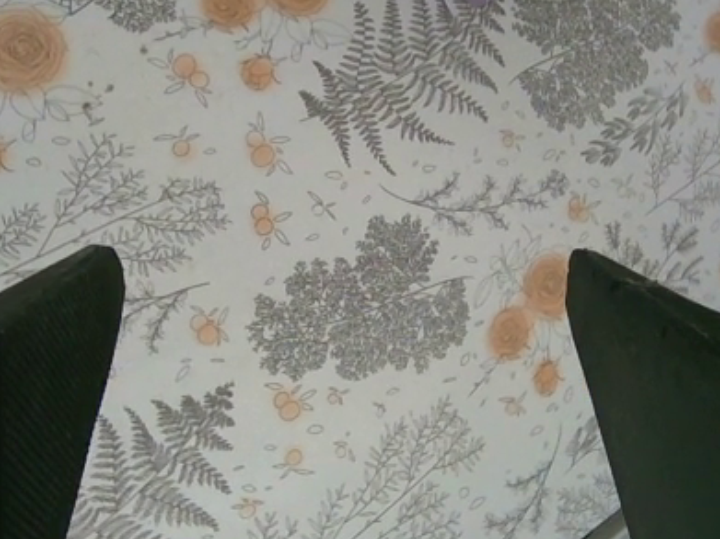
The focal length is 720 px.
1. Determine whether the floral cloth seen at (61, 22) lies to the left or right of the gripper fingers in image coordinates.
left
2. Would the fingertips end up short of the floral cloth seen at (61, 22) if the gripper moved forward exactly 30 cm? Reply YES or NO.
NO
